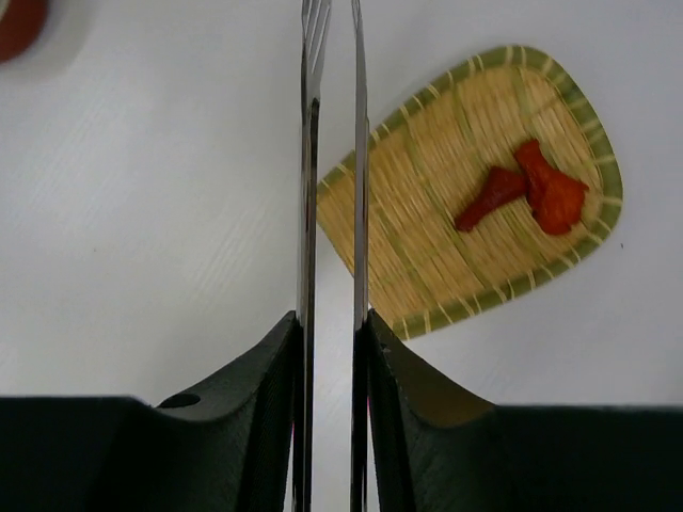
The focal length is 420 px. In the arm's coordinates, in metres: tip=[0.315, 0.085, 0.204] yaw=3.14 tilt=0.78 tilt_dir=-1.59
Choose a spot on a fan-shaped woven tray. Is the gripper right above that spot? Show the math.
Fan-shaped woven tray: at (438, 276)
Where the gripper would land: (328, 261)
Error right in the picture ≈ 0.084 m
Error up in the picture ≈ -0.009 m
Picture right, in the arm's axes = (cos(yaw), sin(yaw)) = (cos(3.14), sin(3.14)) = (-1.000, 0.002)
Picture up, in the arm's axes = (-sin(yaw), cos(yaw)) = (-0.002, -1.000)
Move = error right × picture right + error up × picture up = 0.084 × (-1.000, 0.002) + (-0.009) × (-0.002, -1.000) = (-0.084, 0.009) m
Target = tip + move = (0.315, 0.085) + (-0.084, 0.009) = (0.231, 0.094) m
Distance to move = √((-0.084)² + 0.009²) = 0.084 m
Lined up (within 0.02 m)? 0.084 ≥ 0.02, so no
